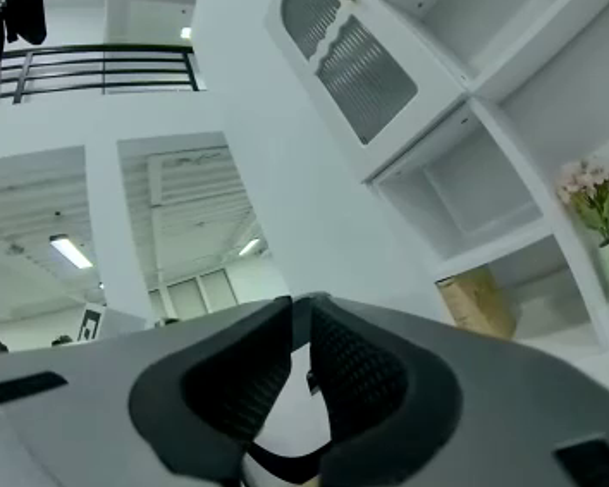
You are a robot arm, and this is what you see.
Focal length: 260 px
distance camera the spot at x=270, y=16 622 millimeters
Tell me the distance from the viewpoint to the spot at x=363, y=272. 1124 millimeters
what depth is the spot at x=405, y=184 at 628 millimeters
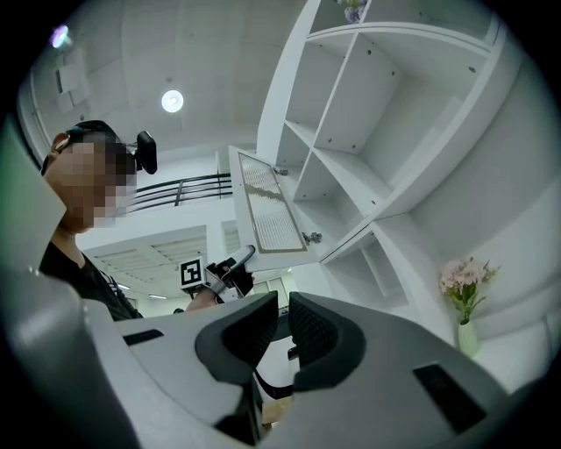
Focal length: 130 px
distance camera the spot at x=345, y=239 355 millimeters
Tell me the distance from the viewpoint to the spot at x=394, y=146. 350 millimeters
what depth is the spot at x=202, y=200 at 2331 millimeters
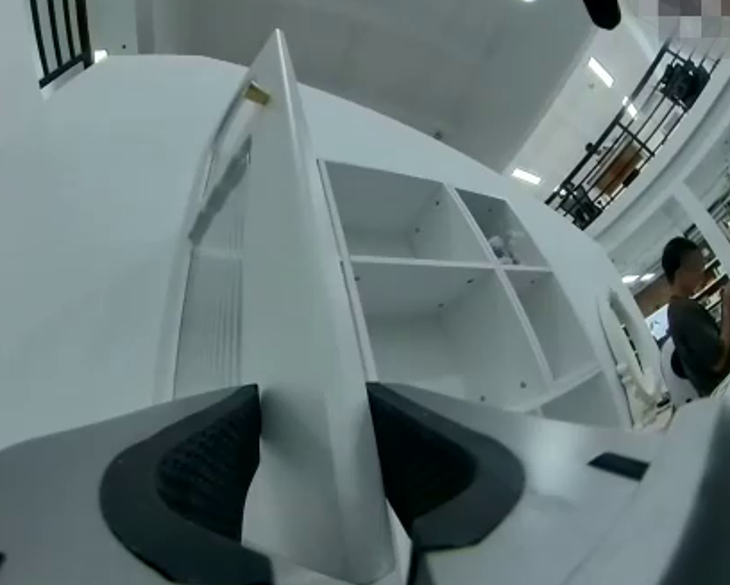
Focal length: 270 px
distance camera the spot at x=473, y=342 746 millimeters
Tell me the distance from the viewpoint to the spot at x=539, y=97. 4074 millimeters
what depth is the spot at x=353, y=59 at 3837 millimeters
